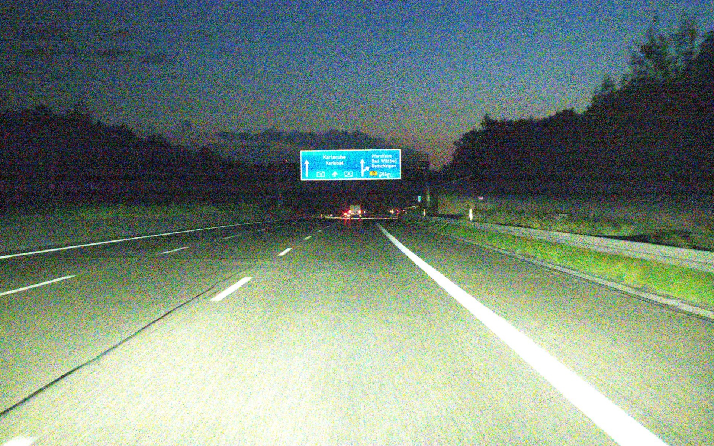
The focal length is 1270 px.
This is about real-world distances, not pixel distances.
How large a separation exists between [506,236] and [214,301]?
27708 millimetres

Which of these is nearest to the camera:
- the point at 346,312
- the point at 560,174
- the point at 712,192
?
the point at 346,312

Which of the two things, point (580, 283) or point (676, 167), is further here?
point (676, 167)

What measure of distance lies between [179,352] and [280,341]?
154 cm

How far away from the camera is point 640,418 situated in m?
9.20

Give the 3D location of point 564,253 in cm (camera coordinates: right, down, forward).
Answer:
(529, 88, 3214)

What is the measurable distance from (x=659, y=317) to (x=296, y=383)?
8.27 metres

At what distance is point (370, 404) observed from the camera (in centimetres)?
965

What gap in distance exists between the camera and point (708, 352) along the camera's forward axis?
13.4 meters

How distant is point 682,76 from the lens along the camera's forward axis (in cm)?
3760

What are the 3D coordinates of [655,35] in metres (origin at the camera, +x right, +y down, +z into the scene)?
(9.25, -5.60, 39.13)

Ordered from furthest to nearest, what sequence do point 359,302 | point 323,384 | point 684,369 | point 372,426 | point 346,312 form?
point 359,302
point 346,312
point 684,369
point 323,384
point 372,426

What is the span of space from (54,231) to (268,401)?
3462 cm

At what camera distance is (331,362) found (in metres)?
12.2

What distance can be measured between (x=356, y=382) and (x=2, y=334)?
513 cm

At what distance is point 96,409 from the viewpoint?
30.5 feet

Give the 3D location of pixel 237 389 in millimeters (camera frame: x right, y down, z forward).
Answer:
(-954, 1381, 10340)

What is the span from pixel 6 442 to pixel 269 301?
1149cm

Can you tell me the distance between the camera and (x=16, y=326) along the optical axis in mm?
15146

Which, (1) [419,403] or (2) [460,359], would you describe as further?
(2) [460,359]

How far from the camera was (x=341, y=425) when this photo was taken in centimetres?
884

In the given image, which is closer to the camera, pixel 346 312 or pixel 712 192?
pixel 346 312

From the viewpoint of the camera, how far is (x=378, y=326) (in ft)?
51.6
